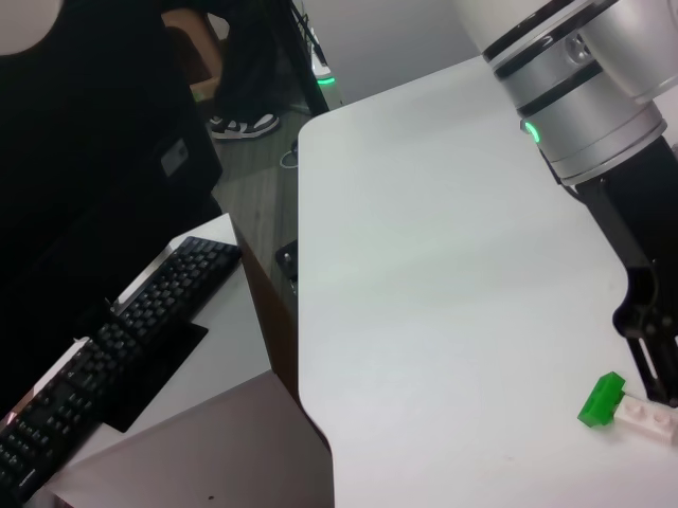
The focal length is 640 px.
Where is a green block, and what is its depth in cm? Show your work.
Location: (601, 404)
Edges: (590, 427), (618, 376)
Span in pixels = sqrt((618 - 590)^2 + (427 - 376)^2) = 58 px
Physical span ≈ 3.4 cm
Distance = focal length * physical span / span in pixels = 640 * 3.4 / 58 = 37.5 cm
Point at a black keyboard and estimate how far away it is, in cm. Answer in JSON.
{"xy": [61, 415], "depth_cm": 79.6}
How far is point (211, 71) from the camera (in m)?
2.338
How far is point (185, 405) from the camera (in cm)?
78.1
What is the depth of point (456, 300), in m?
0.474
